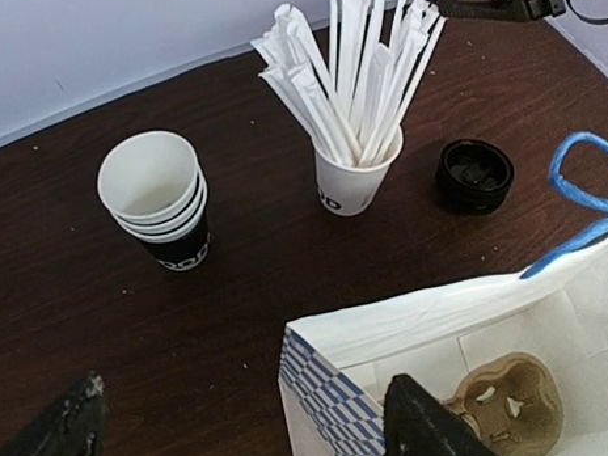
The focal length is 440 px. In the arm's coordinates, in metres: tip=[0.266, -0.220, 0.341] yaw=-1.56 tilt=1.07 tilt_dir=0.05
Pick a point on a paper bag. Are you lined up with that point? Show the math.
Paper bag: pixel (574, 312)
Spot straight below the gripper: (270, 440)
Offset right in the image ≈ 0.287 m
Offset up in the image ≈ 0.071 m
Image right, in the arm's axes = (cos(yaw), sin(yaw)) = (cos(-1.56), sin(-1.56)) = (0.011, -1.000)
Image up, in the arm's axes = (-sin(yaw), cos(yaw)) = (1.000, 0.011)
Move = offset right * image right + offset up * image up = 0.287 * (0.011, -1.000) + 0.071 * (1.000, 0.011) = (0.074, -0.286) m
Goal = tip + move = (0.266, -0.220) + (0.074, -0.286) = (0.340, -0.506) m
Length of the move = sqrt(0.074^2 + (-0.286)^2) = 0.295 m
Lined up (within 0.02 m)? 0.295 >= 0.02, so no
